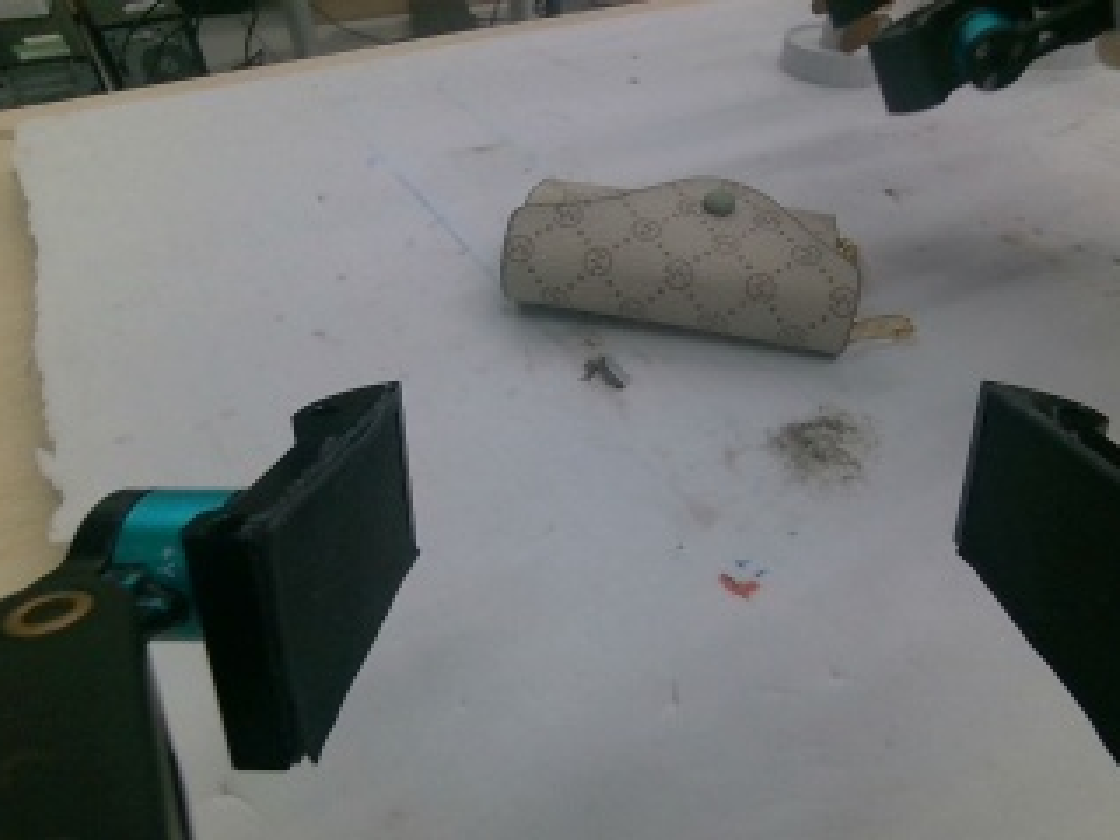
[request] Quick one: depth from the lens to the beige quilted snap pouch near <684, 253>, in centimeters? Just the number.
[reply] 22.9
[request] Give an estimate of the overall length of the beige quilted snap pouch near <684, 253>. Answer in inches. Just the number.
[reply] 4.2
